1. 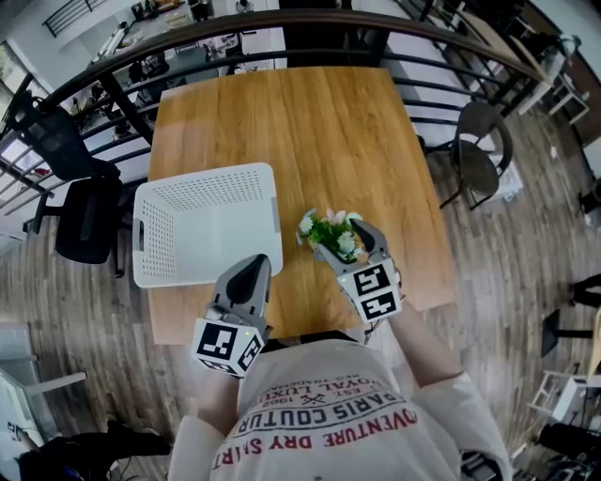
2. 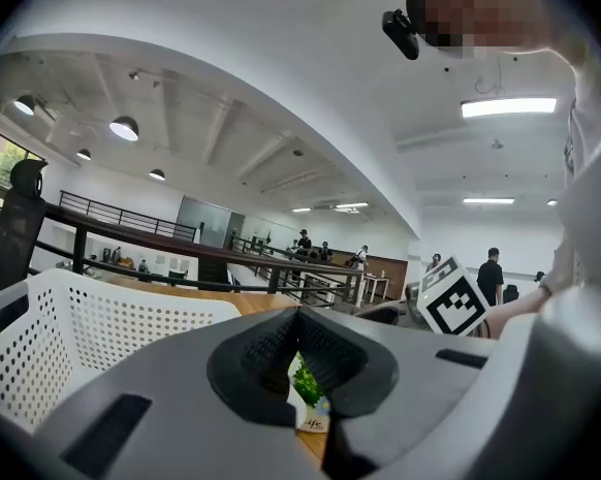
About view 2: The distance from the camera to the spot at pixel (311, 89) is 1.15 meters.
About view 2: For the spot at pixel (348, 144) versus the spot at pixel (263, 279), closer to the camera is the spot at pixel (348, 144).
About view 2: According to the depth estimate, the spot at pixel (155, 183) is 4.36 meters from the camera.
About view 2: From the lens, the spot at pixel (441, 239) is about 3.83 meters away.
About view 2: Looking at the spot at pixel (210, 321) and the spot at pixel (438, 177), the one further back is the spot at pixel (438, 177).
